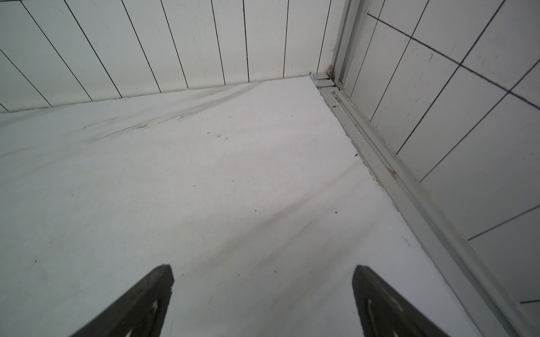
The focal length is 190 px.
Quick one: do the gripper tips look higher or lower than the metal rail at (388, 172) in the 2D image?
lower
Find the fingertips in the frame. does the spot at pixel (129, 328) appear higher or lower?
lower
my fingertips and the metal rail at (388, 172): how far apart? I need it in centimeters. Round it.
22 cm
